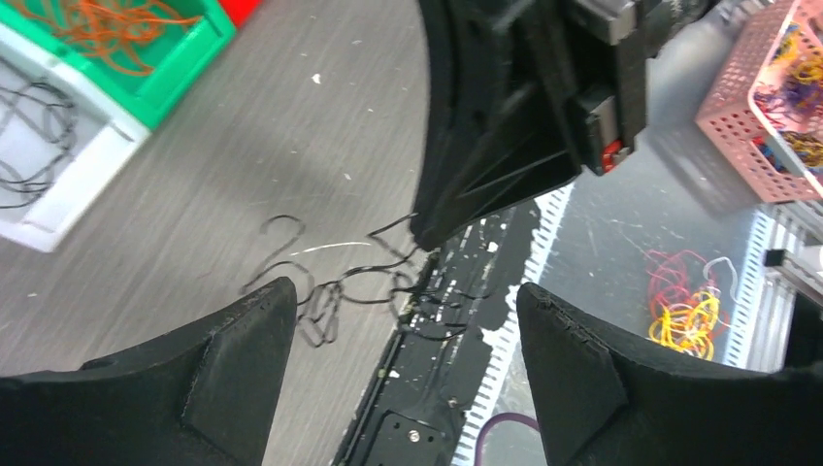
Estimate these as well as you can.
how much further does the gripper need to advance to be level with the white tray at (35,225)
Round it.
~12 centimetres.
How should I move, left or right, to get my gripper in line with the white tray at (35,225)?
Left.
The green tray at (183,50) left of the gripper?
Yes.
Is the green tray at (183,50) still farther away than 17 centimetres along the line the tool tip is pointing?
Yes.
